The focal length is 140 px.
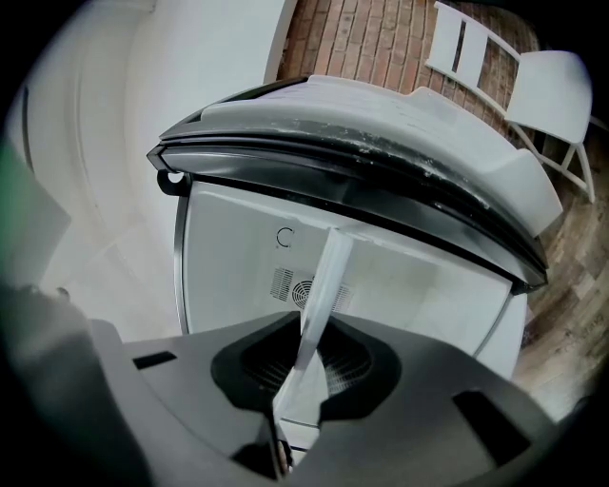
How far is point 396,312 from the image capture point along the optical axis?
12.14 inches

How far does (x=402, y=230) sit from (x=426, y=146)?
6.1 centimetres

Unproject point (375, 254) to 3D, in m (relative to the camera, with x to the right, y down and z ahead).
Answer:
(0.151, 0.028, 0.300)

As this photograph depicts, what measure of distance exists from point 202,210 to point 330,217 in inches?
5.58

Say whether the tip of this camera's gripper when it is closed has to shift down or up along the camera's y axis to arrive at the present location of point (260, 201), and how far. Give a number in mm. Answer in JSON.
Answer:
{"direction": "up", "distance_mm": 88}

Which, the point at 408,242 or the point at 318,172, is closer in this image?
the point at 318,172

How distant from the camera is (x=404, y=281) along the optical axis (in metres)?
0.292

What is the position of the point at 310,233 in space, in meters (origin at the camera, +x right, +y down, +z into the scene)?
(0.009, -0.019, 0.320)

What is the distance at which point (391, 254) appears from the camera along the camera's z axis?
291 millimetres

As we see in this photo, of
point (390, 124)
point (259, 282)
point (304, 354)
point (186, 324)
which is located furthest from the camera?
point (259, 282)

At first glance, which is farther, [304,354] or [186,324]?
[186,324]

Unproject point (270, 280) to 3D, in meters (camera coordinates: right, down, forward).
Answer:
(-0.092, 0.098, 0.356)

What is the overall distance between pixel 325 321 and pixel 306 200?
87 millimetres

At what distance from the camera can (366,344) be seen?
0.191 ft

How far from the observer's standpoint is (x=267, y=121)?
0.066 meters

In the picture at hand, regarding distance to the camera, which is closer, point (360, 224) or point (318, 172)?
point (318, 172)

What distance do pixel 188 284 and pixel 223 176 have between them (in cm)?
14.8

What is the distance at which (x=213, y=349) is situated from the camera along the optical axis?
5.0 centimetres

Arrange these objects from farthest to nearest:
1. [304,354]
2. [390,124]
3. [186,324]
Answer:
1. [186,324]
2. [304,354]
3. [390,124]

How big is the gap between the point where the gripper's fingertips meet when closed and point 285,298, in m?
0.271

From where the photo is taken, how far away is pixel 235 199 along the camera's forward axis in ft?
0.408

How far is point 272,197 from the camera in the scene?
0.115m

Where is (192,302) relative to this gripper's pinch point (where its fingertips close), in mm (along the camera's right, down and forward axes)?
(-150, 31, 52)

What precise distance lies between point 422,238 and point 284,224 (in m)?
0.273

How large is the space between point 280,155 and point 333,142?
0.093 feet

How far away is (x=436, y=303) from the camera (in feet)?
0.726

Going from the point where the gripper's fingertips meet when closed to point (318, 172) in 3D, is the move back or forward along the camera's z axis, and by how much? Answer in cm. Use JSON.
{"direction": "back", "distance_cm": 3.7}
